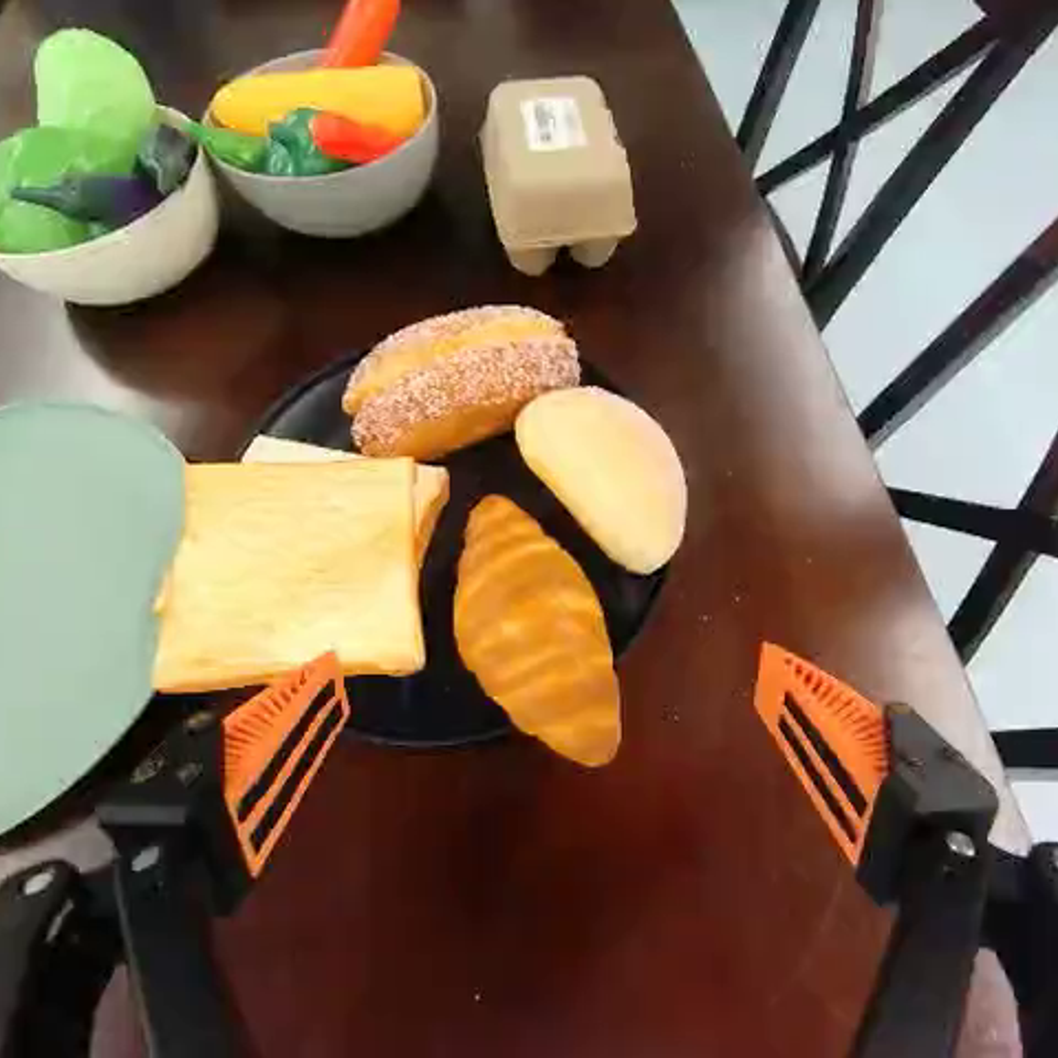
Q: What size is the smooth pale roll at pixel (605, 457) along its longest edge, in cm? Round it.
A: 10
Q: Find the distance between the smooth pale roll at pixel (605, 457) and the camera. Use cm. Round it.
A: 26
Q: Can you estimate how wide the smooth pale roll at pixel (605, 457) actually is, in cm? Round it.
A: 6
